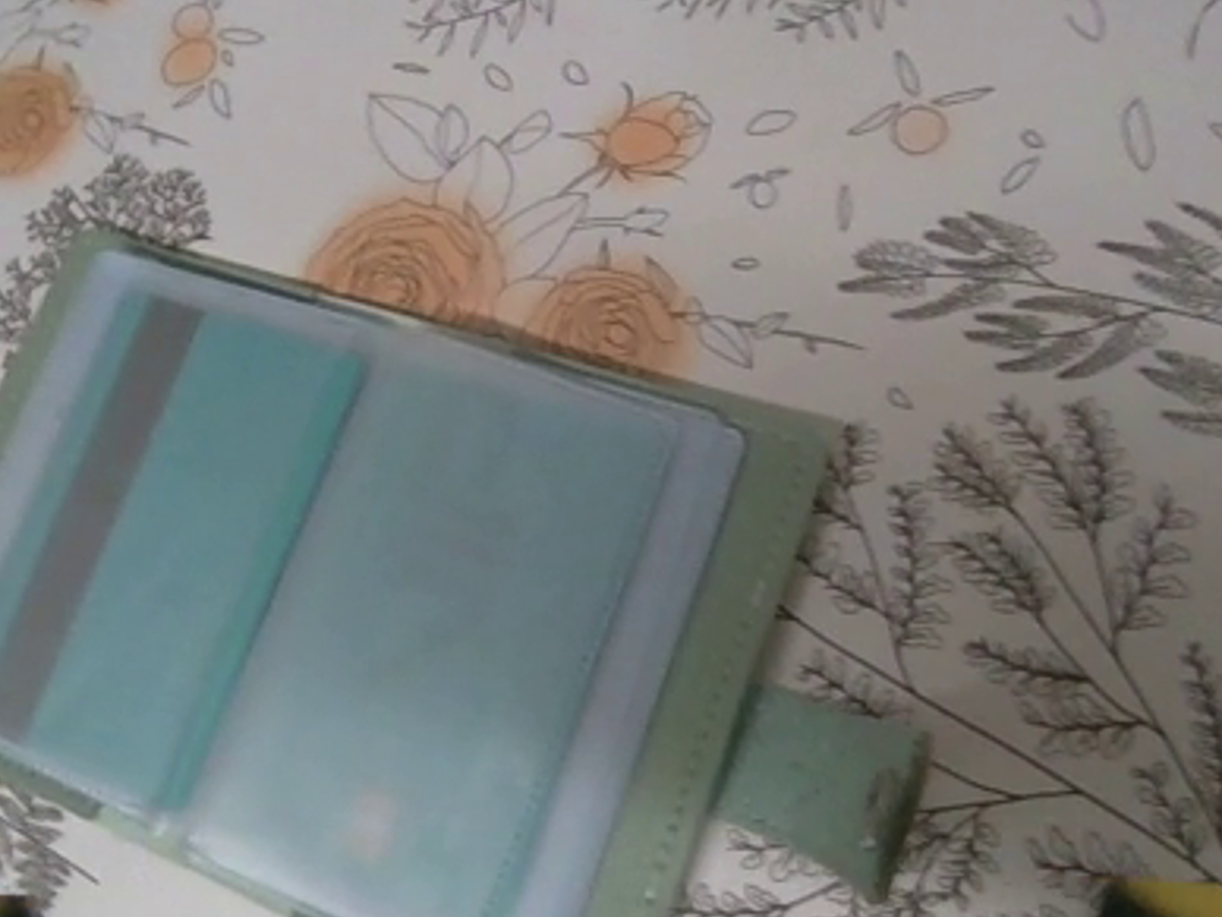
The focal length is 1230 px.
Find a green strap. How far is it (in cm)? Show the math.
Position in the image: (823, 779)
Endpoints: (734, 759), (907, 816)
Apparent size = √((907 - 734)² + (816 - 759)²) = 182 px
Actual size ≈ 2.7 cm
Distance from the camera = focal length · actual size / apparent size = 1230 · 2.7 / 182 = 18.2 cm
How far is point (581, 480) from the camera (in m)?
0.204
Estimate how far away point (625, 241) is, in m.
0.221
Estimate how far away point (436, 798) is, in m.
0.197
